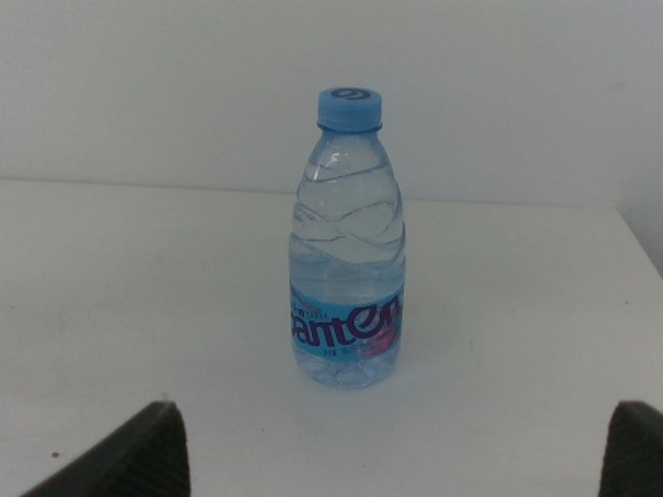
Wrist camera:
physical length of the bottle (mm) ... 166
the bottle distance from viewpoint (mm) ... 349
the bottle measured width (mm) ... 60
